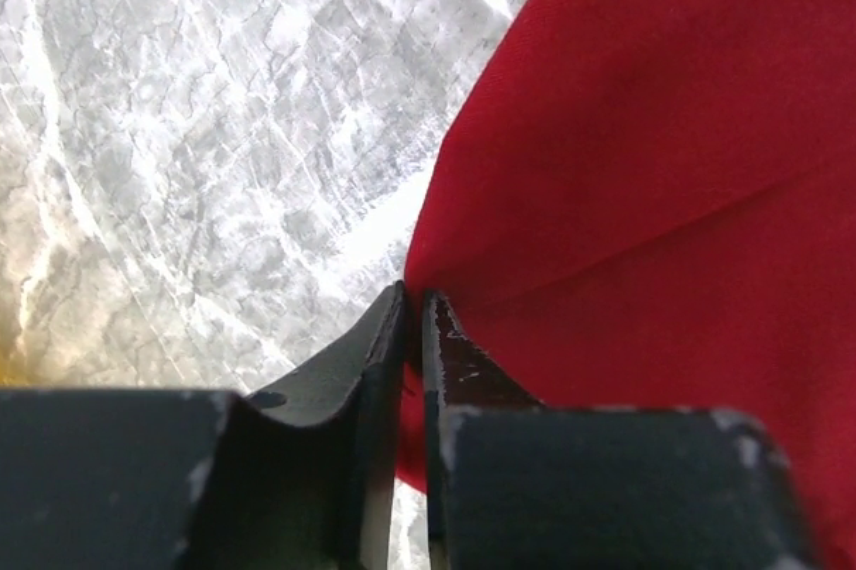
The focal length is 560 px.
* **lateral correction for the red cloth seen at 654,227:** right
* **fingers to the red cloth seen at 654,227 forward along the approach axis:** 0.006 m
